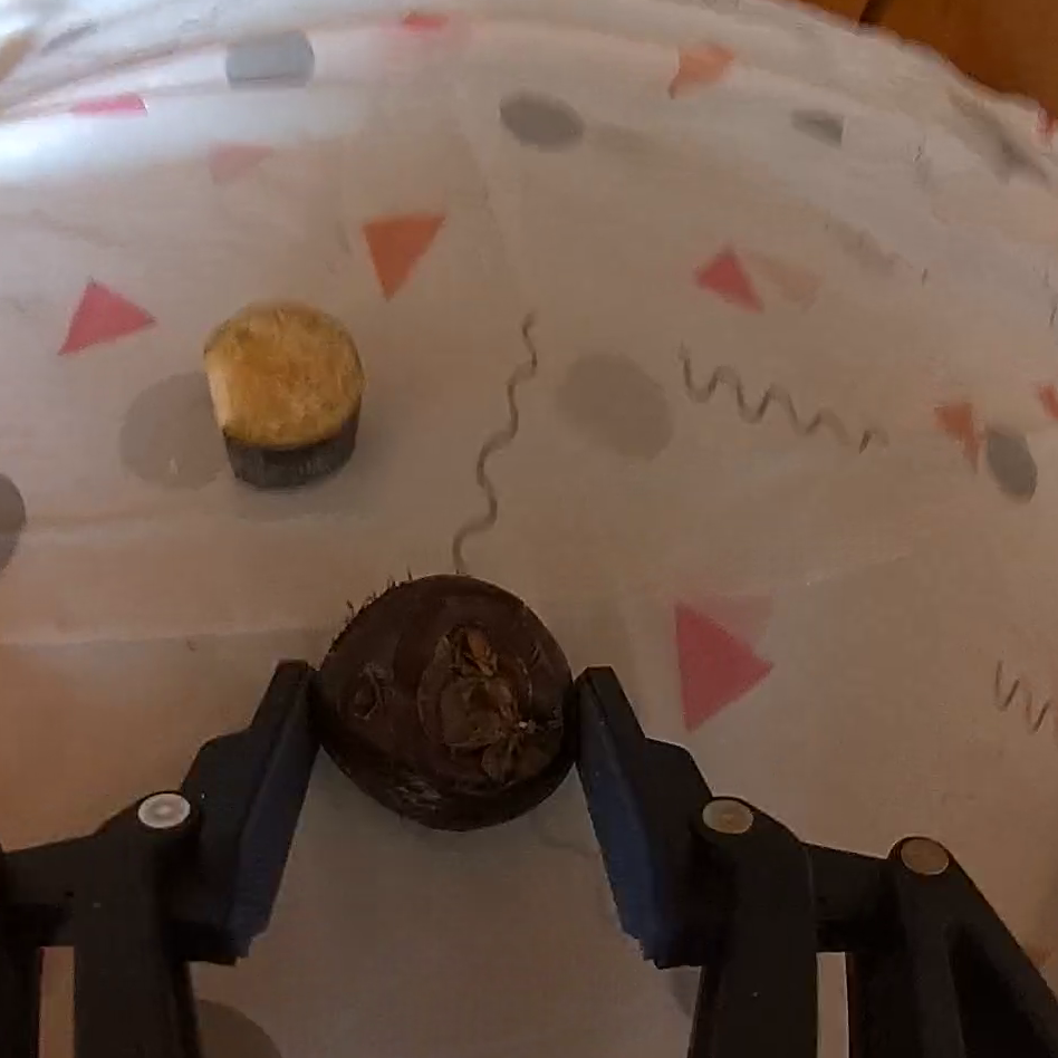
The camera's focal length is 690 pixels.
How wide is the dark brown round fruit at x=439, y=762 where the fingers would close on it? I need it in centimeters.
4.4 cm.
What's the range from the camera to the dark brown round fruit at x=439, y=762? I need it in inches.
3.9 in.
